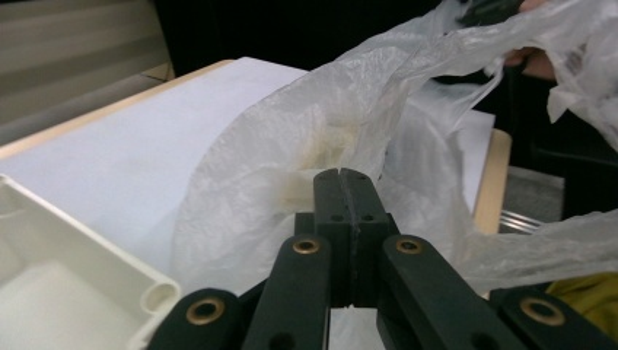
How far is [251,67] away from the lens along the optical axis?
2.076 ft

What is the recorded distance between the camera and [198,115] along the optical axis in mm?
472

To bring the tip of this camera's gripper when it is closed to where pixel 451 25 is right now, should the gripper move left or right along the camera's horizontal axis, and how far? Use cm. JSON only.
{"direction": "right", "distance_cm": 14.3}

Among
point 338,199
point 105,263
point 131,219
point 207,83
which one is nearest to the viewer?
point 338,199

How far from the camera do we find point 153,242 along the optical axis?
0.947 ft

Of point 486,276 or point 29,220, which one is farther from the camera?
point 29,220

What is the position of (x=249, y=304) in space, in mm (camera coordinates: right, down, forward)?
(-12, 27, 65)

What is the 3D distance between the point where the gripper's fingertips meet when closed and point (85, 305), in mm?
233

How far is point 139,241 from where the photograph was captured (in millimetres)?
290

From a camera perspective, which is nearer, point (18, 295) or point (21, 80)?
point (18, 295)

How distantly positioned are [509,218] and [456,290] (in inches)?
55.43

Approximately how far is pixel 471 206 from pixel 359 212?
305mm

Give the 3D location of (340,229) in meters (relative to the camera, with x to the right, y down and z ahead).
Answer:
(0.008, 0.014, 0.080)

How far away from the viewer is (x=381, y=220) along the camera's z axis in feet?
0.26

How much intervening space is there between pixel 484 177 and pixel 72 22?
170.2cm

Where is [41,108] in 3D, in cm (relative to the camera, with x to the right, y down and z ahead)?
(-114.6, -28.5, 134.3)

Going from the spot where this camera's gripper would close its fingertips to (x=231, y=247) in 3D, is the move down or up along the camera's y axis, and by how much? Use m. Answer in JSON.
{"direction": "down", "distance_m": 0.039}

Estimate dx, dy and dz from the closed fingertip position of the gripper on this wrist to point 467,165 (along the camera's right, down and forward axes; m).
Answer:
(0.189, -0.020, 0.284)

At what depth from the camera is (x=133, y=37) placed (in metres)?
1.63

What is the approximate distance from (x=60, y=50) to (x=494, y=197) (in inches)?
67.12

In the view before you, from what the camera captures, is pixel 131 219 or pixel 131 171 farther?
pixel 131 171

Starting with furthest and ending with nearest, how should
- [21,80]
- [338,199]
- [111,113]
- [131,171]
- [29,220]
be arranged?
[21,80] → [111,113] → [131,171] → [29,220] → [338,199]

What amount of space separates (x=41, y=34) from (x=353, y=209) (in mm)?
1703

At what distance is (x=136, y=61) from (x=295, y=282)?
6.473ft

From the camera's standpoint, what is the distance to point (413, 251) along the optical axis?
0.07 meters

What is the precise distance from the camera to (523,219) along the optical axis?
122.9 centimetres

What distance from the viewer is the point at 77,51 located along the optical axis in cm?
140.7
